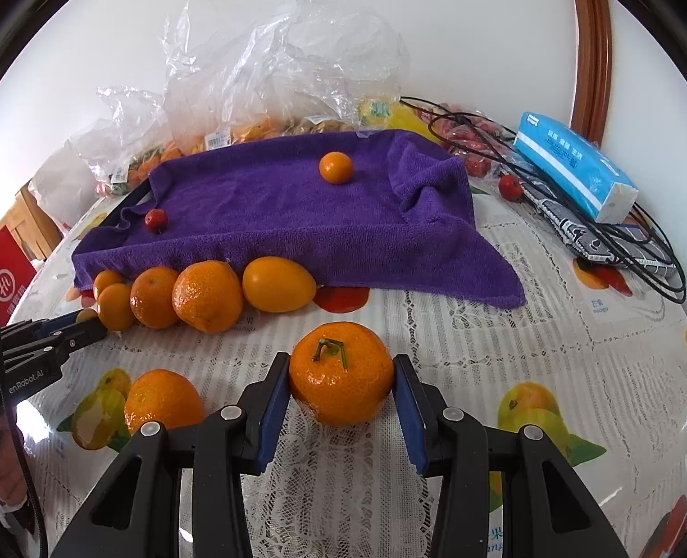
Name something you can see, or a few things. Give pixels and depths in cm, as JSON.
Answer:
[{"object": "mandarin", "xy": [340, 372], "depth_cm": 9.3}]

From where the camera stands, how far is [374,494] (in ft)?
0.287

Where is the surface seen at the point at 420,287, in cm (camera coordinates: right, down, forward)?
(4.6, 0.5, 16.1)

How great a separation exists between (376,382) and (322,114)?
0.375 meters

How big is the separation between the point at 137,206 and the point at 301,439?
1.043 ft

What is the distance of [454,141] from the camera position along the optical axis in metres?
0.283

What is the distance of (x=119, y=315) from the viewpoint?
14.4 cm

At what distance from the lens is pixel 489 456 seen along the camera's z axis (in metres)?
0.060

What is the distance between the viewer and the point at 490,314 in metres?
0.148

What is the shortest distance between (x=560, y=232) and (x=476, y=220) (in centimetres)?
8.6

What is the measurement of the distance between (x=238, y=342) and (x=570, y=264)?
0.804 ft

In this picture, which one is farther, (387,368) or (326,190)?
(326,190)

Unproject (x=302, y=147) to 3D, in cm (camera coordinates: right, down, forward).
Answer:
(-4.8, -15.7, 30.2)

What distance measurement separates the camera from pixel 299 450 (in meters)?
0.105

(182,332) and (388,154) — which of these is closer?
(182,332)

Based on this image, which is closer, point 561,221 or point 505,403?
point 505,403

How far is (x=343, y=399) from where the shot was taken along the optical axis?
0.091 meters

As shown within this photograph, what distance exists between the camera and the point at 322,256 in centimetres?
15.6
